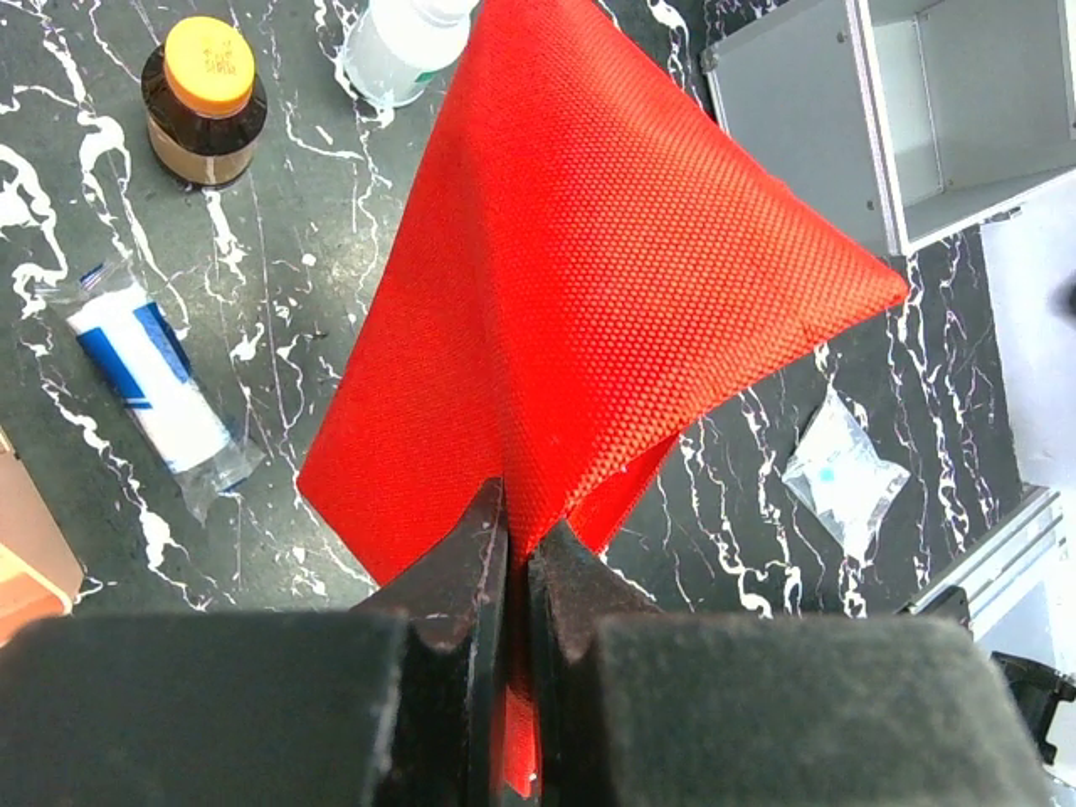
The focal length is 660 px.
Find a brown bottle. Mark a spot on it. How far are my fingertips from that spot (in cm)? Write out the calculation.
Where the fingertips would meet: at (517, 492), depth: about 14.9 cm
Brown bottle: at (204, 93), depth: about 22.5 cm
Forward = object depth - fingertip depth = 22.5 - 14.9 = 7.6 cm
Right of the fingertips: about -10.9 cm
Down from the fingertips: about -12.8 cm
Distance = sqrt(forward^2 + right^2 + down^2) = sqrt(7.6^2 + (-10.9)^2 + (-12.8)^2) = 18.5 cm
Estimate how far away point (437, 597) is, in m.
0.081
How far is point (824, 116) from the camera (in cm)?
38.6
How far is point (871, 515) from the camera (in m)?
0.569
